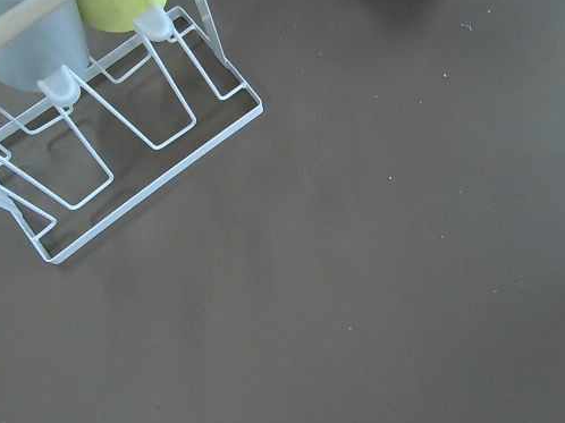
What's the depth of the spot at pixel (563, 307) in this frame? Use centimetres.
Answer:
41.6cm.
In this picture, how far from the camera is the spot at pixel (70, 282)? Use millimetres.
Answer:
446mm.
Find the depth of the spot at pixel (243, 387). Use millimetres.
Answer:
416mm.
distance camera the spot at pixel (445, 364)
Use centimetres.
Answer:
41.1cm.
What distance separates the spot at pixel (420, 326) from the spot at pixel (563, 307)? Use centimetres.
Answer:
11.6cm.
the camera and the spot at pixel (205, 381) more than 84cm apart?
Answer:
Nope.
